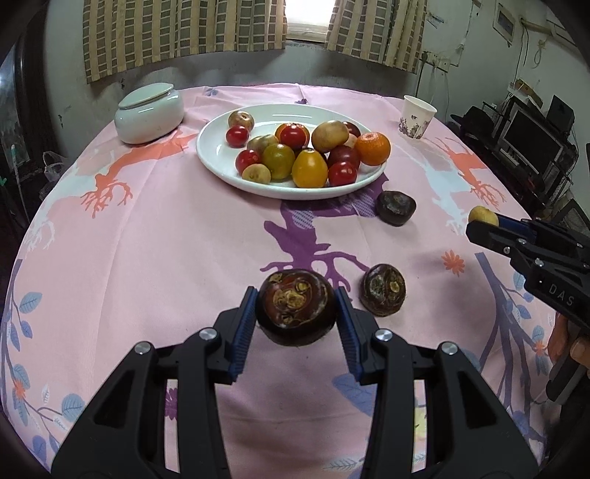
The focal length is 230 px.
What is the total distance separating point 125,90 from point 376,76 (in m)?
1.220

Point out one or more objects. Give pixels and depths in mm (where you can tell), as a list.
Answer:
- monitor (534, 138)
- pink-clothed table (166, 240): 192 mm
- dark brown fruit (295, 307): 102 mm

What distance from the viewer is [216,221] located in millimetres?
212

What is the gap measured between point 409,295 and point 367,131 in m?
0.257

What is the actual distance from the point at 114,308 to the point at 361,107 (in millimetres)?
572

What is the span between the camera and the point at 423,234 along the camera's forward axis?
0.231 metres

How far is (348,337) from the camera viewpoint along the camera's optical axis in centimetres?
8.5

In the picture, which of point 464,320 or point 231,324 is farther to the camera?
point 464,320

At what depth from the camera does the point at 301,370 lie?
0.138 meters

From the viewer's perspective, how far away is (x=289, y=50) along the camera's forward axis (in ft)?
2.453

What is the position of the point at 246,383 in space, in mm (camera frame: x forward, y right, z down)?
(128, -33, 102)

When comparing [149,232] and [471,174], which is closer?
[149,232]

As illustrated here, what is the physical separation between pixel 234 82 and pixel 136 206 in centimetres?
89.5

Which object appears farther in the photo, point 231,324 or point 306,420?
point 306,420

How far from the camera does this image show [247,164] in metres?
0.233

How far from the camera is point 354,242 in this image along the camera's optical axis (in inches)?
8.33

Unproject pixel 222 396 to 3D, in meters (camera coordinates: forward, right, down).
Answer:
(0.119, -0.049, 0.110)

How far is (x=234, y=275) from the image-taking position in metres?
0.180
